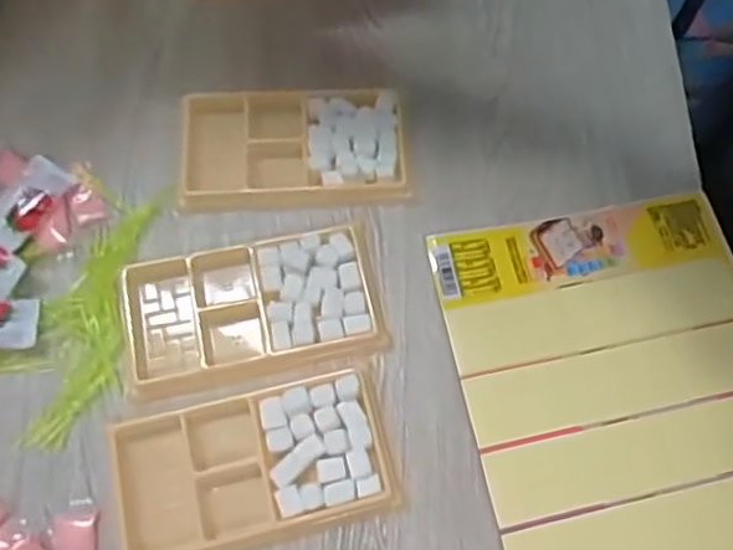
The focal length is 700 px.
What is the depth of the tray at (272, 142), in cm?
41.3
